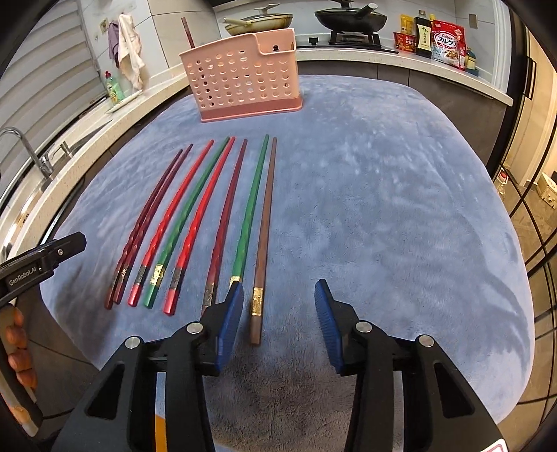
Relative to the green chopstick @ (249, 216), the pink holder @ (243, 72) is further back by 3 inches.
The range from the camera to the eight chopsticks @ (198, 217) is 8 inches.
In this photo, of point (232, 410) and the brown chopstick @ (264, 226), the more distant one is the brown chopstick @ (264, 226).
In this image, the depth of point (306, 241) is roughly 7 inches.
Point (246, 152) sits 10 inches from the camera.
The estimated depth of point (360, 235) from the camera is 6 inches.
